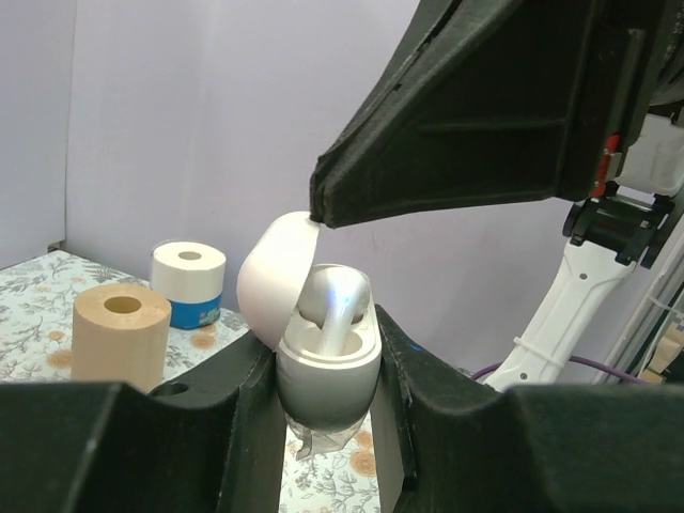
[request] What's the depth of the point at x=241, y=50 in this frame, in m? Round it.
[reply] Looks like 0.66 m.
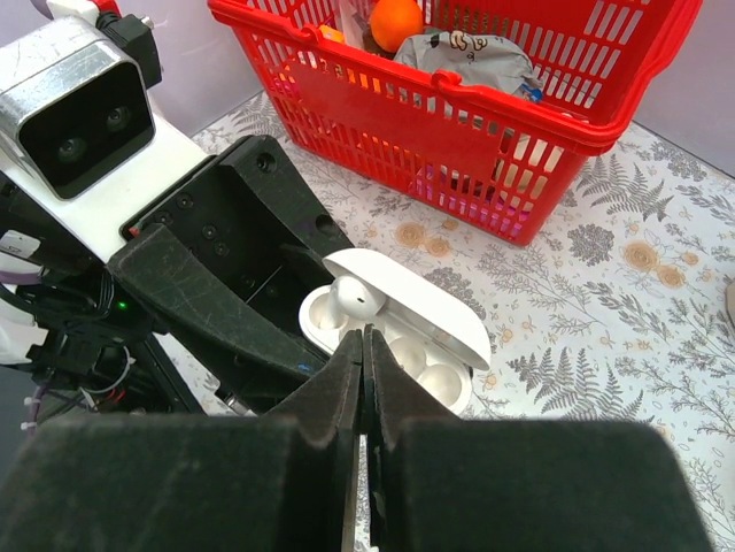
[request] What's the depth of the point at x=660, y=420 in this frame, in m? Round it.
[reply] Looks like 0.47 m.
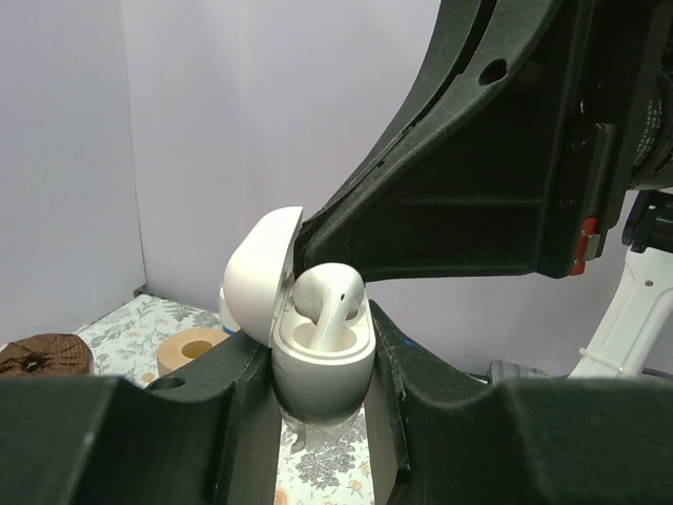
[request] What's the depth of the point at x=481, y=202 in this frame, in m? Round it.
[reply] Looks like 0.13 m.
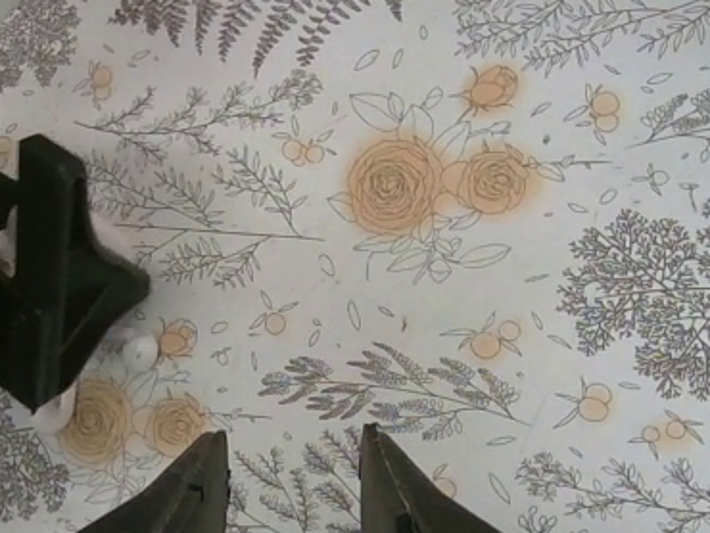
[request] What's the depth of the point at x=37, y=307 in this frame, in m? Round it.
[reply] Looks like 0.24 m.
